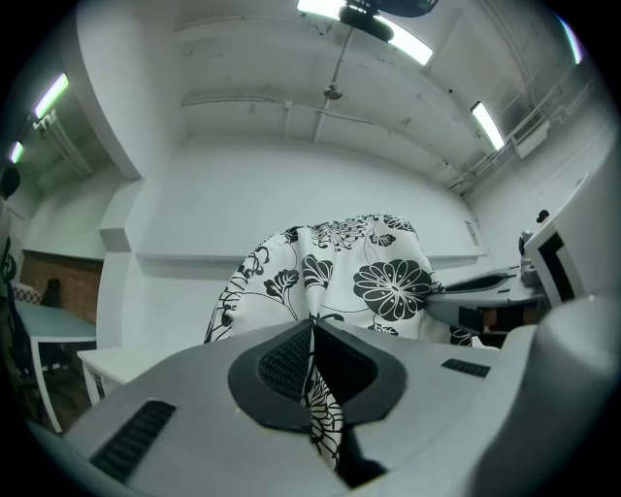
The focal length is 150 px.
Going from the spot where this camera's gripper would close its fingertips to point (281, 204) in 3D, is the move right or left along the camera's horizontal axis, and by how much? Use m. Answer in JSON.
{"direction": "left", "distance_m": 0.276}

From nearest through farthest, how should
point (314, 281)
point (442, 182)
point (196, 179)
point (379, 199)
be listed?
1. point (314, 281)
2. point (196, 179)
3. point (379, 199)
4. point (442, 182)

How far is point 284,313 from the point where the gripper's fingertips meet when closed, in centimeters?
3.6

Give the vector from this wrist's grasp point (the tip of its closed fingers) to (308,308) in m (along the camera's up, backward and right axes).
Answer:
(0.001, -0.014, -0.012)

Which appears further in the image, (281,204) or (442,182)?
(442,182)

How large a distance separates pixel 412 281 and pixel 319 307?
114 mm

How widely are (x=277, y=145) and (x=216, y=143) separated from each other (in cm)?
70.9

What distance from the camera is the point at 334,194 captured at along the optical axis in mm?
1426

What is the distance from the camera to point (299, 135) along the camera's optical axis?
1.550 metres

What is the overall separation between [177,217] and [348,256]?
146.4cm

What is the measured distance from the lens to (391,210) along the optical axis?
5.220 ft

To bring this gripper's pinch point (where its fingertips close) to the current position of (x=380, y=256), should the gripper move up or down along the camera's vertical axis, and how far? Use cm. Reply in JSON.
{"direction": "up", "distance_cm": 4.3}

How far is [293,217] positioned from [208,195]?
80.2 cm

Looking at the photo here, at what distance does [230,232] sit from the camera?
3.503ft

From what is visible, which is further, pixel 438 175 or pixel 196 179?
pixel 438 175

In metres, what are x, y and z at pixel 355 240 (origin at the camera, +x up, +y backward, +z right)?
(0.011, -0.190, 0.058)

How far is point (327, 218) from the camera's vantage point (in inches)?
51.87

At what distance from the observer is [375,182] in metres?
1.672

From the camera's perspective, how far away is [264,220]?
116.6 centimetres

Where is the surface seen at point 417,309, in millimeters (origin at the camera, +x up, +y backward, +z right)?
(-69, -138, 119)

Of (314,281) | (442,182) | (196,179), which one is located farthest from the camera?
(442,182)

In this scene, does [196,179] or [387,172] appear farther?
[387,172]

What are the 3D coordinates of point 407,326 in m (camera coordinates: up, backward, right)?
(-0.084, -0.130, 0.102)

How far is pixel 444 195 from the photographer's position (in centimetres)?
222.0

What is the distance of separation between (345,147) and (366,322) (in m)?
2.234

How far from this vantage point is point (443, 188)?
2301mm

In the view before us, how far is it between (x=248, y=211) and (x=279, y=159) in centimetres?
70.9
